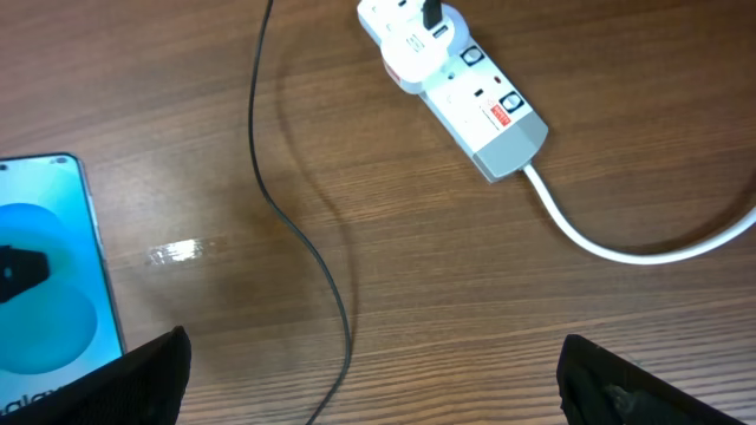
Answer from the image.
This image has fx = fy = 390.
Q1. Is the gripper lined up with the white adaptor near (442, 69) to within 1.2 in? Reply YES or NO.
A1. NO.

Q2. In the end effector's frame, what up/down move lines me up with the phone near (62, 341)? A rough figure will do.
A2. 3 in down.

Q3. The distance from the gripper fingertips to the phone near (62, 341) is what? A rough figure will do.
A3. ~8 in.

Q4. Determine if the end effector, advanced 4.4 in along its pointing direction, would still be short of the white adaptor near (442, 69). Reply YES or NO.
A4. YES.

